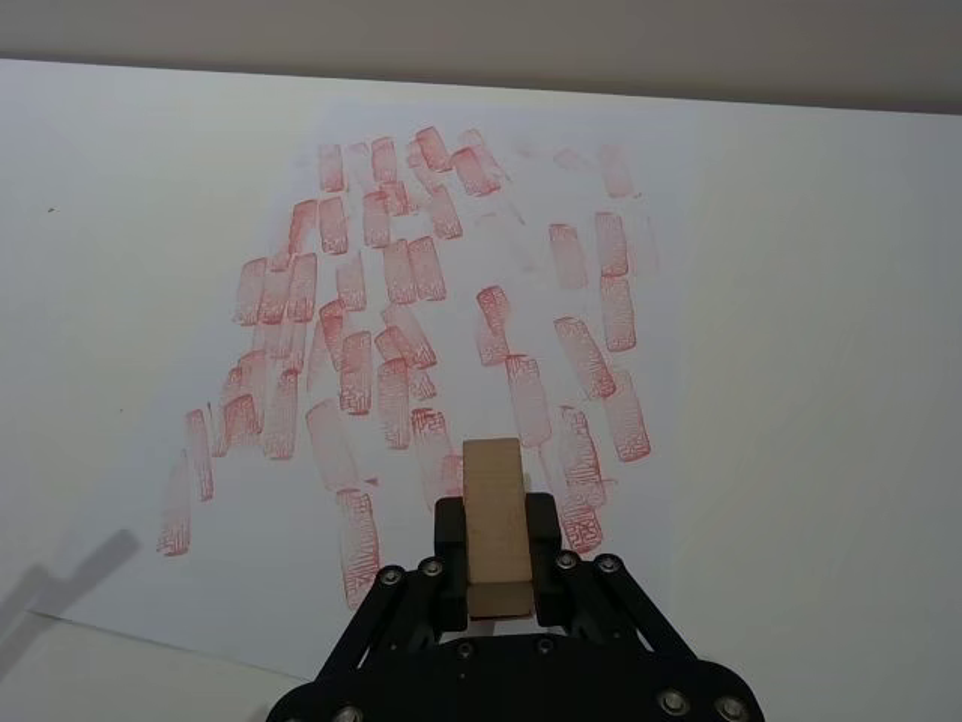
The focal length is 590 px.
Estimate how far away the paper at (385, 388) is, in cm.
24.2
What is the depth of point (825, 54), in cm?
29.6
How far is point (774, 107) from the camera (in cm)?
30.9
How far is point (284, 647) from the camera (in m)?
0.19
